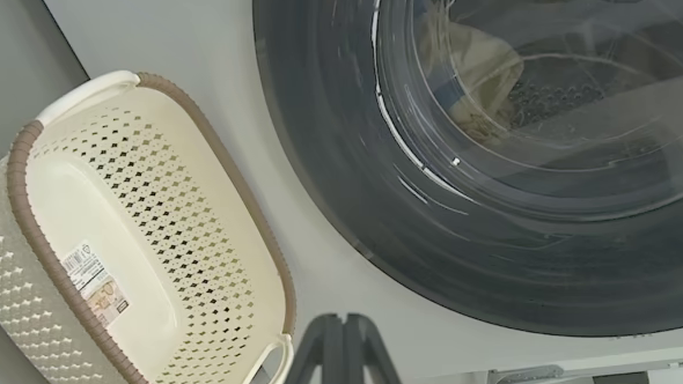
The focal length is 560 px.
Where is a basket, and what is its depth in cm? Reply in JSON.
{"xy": [111, 237], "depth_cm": 56.7}
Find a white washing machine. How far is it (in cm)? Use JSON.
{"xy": [641, 113], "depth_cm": 44.0}
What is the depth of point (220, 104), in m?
0.521
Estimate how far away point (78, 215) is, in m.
0.538
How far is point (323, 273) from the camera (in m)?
0.582
